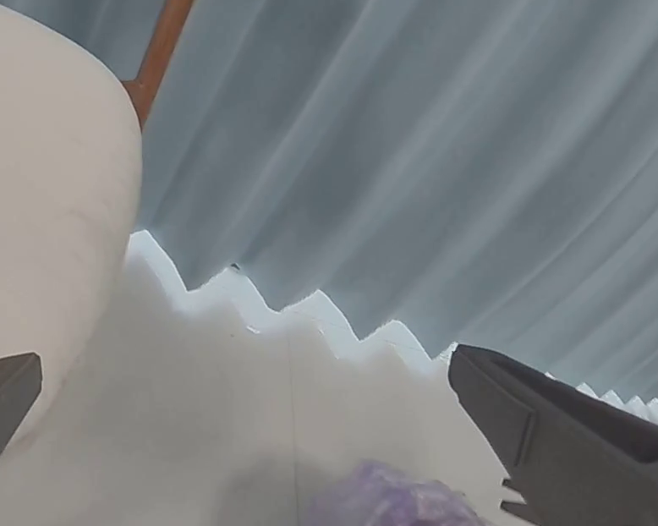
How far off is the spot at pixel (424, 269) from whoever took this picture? about 829 millimetres
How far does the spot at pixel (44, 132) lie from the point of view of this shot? about 220 millimetres
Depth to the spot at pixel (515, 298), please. about 1024 millimetres
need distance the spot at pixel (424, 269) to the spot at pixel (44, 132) about 706 millimetres
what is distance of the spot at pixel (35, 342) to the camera about 155 millimetres
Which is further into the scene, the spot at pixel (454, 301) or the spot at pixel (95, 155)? the spot at pixel (454, 301)
